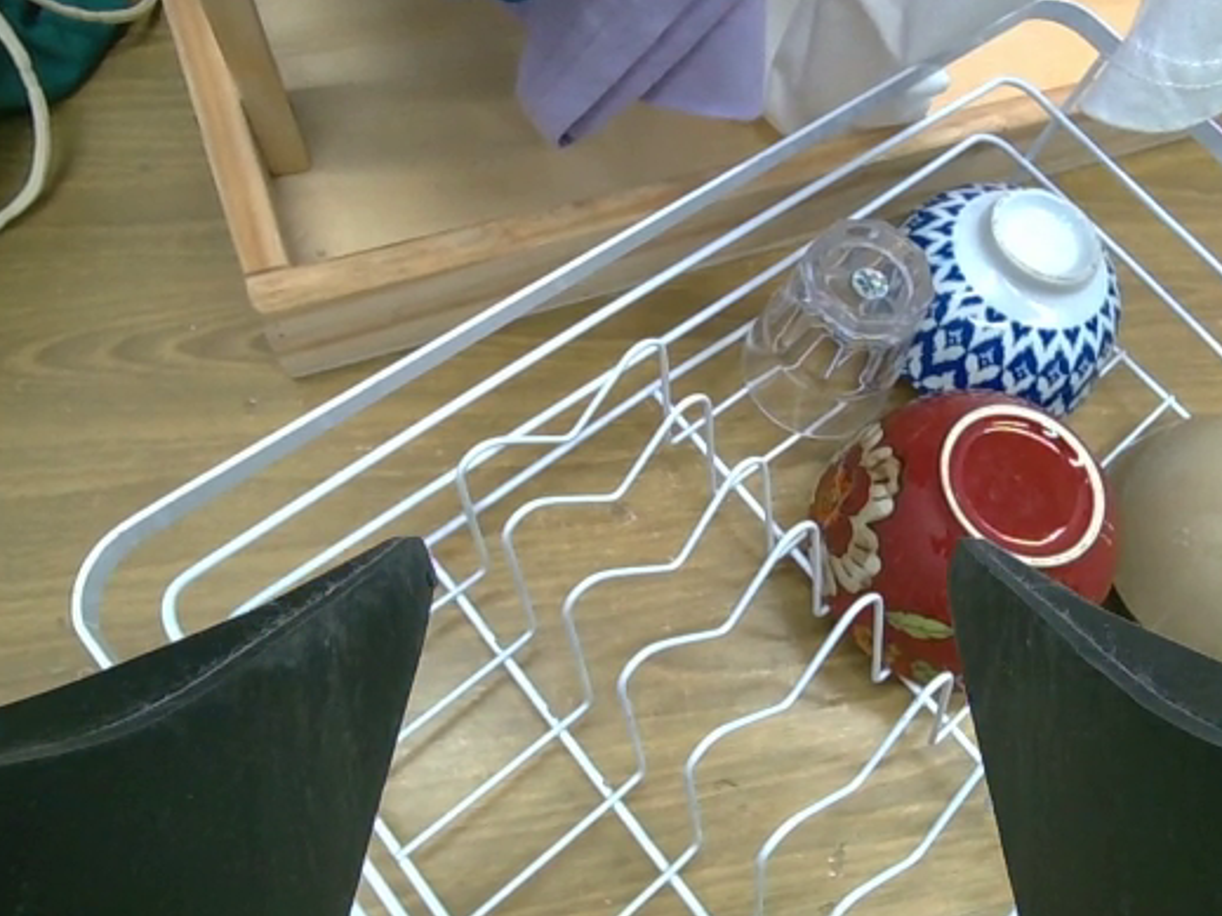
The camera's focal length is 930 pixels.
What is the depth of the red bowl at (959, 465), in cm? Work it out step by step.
True span ≈ 10.4 cm
Opposite edges: (826, 594), (1092, 457)
Apparent span = √((1092 − 826)² + (594 − 457)²) = 299 px
Distance from the camera = focal length × true span / apparent span = 930 × 10.4 / 299 = 32.3 cm
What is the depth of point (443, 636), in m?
0.336
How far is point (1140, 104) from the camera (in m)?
0.247
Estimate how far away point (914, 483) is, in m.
0.308
